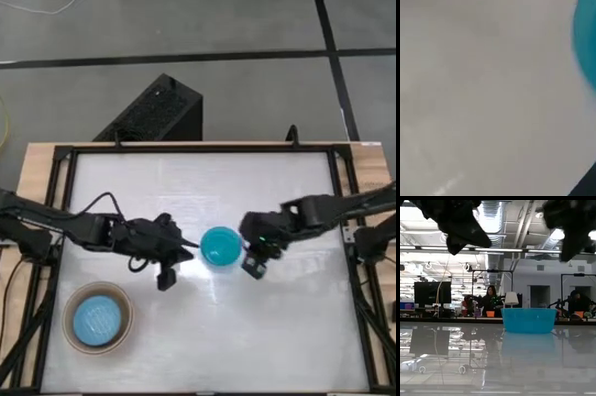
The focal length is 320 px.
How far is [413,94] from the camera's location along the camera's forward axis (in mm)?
337

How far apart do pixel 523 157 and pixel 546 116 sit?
40mm

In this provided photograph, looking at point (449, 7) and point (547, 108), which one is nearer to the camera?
point (547, 108)

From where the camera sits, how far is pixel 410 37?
34.4cm

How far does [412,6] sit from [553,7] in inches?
5.84

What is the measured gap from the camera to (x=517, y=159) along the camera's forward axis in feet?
0.898

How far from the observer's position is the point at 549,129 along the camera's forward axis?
0.857 feet

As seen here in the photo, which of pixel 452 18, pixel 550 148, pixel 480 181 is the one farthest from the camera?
pixel 452 18

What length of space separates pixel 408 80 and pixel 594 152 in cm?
19.7

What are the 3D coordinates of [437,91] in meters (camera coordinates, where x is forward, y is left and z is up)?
(0.322, 0.053, 0.005)

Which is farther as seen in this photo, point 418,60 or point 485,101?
point 418,60

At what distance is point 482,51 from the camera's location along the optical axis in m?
0.300

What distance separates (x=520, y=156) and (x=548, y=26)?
11.1cm

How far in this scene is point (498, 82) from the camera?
289 mm

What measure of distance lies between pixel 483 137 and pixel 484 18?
107 mm

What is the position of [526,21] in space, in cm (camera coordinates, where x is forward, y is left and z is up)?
(28.0, -2.6, 6.6)

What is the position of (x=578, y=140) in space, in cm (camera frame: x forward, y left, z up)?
(24.7, -6.4, -3.4)

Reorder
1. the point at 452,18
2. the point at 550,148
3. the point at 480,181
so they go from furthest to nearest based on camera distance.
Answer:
1. the point at 452,18
2. the point at 480,181
3. the point at 550,148

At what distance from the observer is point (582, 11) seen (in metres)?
0.252

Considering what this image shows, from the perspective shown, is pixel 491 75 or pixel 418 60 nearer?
pixel 491 75

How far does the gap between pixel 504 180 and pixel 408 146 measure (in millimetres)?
108

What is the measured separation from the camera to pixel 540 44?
271 millimetres

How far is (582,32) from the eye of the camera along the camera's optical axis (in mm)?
251
